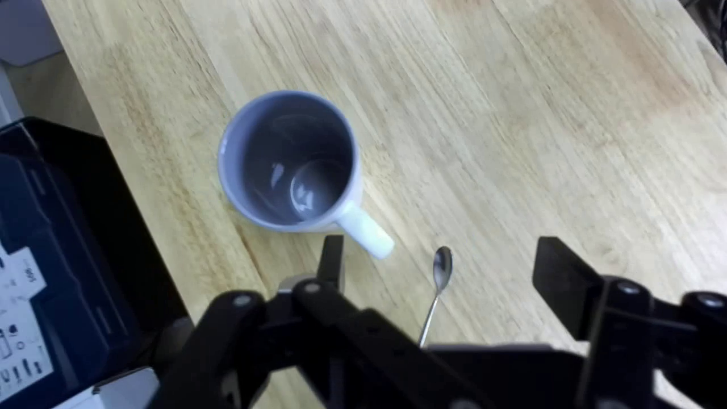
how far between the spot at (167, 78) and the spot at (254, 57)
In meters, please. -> 0.085 meters
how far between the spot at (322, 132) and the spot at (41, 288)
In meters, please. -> 0.561 meters
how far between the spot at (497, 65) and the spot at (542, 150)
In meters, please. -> 0.087 meters
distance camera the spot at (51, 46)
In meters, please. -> 1.160 meters
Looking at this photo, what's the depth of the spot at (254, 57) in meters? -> 0.392 meters
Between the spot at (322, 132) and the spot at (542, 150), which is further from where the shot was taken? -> the spot at (542, 150)
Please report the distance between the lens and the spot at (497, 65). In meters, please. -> 0.374 meters
